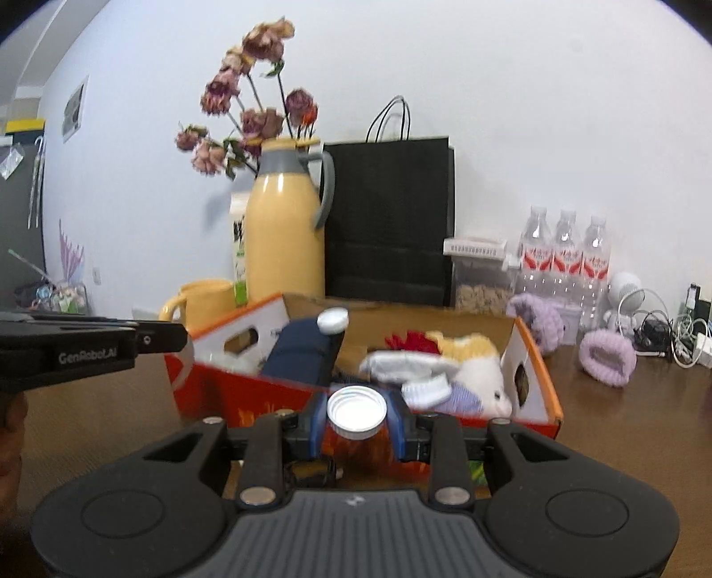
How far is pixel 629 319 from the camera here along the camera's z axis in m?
0.482

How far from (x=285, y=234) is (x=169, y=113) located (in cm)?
83.6

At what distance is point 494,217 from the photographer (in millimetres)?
591

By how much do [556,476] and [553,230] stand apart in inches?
24.67

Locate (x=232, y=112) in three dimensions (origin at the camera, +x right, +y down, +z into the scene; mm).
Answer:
(-338, -569, 728)

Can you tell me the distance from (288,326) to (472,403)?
0.668ft

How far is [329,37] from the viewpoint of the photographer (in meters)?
0.577

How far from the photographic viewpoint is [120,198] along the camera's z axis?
1.033 meters

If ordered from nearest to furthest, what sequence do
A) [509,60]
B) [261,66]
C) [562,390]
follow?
[562,390]
[509,60]
[261,66]

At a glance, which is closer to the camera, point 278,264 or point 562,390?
point 562,390

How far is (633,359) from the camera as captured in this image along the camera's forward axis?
31.6cm

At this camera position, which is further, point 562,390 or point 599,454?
point 562,390

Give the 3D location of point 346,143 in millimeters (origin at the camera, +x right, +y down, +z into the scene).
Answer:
(-20, -337, 566)

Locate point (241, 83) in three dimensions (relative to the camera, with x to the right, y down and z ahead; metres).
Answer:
(-0.313, -0.647, 0.693)

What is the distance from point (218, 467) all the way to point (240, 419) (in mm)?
195

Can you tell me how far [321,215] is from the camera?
489 mm

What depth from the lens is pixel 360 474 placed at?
0.229 meters

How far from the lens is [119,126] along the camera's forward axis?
940 millimetres

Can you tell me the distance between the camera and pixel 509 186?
0.560 meters

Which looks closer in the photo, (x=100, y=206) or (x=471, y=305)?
(x=471, y=305)

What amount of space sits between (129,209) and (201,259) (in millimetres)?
499

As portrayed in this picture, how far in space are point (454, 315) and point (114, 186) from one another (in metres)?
1.424

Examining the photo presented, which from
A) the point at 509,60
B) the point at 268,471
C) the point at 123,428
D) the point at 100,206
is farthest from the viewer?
the point at 100,206
